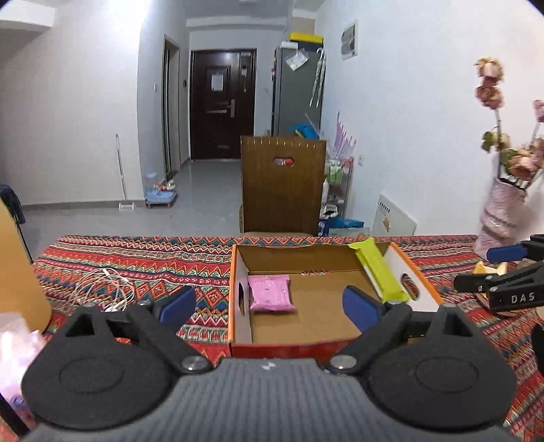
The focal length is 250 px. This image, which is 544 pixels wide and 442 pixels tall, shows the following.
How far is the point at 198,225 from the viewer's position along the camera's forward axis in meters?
2.29

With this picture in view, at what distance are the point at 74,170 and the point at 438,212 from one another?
336.4 centimetres

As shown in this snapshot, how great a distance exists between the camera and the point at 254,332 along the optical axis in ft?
1.20

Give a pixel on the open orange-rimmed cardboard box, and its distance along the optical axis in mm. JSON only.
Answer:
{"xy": [335, 308], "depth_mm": 419}

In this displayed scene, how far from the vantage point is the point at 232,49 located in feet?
12.11

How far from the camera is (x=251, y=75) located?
3.97 m

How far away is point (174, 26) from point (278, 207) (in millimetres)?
3519

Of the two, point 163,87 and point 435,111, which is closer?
point 435,111

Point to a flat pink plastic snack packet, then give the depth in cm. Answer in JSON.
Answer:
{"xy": [271, 293], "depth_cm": 42.1}

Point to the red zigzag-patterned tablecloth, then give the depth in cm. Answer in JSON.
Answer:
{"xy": [153, 262], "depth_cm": 51.4}

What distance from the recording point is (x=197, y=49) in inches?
141.21

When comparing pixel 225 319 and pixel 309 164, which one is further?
pixel 309 164

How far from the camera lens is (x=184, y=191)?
9.995ft

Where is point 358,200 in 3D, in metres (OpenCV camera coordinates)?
(0.680, -0.199, 1.886)

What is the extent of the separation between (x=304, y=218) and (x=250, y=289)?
814mm

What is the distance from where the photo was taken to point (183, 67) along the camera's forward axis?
3505mm

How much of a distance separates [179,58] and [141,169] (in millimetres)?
2197

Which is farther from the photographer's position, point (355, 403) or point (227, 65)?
point (227, 65)

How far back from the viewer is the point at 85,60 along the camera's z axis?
1.73 m

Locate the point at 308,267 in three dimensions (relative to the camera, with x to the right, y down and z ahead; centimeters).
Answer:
(7.7, 8.2, 49.9)
